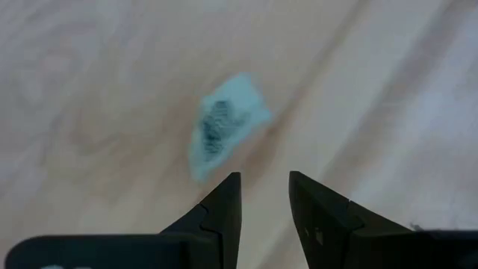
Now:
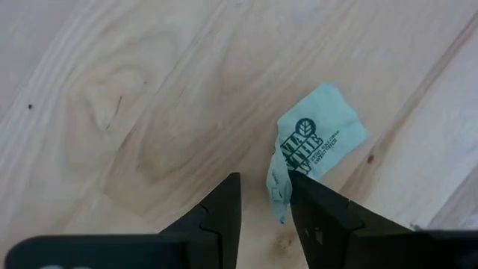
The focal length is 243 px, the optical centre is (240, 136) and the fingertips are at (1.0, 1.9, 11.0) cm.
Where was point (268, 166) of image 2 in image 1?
[189, 140]
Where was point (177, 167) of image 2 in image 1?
[111, 140]
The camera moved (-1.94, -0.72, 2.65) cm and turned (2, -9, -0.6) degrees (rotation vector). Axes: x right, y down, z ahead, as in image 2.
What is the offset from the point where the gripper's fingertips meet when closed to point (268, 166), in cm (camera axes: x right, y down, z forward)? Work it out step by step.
Match in image 1: (189, 140)
Lens distortion: small
Corrected for the turn = (189, 140) rotated by (-2, 9, 0.6) degrees = (228, 148)
Disparity in x = 228 - 268 = -40 px
Pixels from centre = 228 - 240 = -12 px
Depth = (focal length · move right - pixels from centre · move ahead) / disparity = (243 · (-1.94) - (-12) · 2.65) / (-40) = (-471.42 - (-31.8)) / (-40) = -439.62 / (-40) = 11.0 cm
Right of the camera = (x - centre x) · depth / focal length = (268 - 240) · 11.0 / 243 = 1.3 cm
Down from the camera = (y - centre y) · depth / focal length = (166 - 136) · 11.0 / 243 = 1.4 cm
Offset = (right, down, depth) - fingertips = (1.3, 1.4, 11.0) - (1.0, 1.9, 11.0) = (0.3, -0.5, 0.0) cm
Would the fingertips close on that exact spot? yes
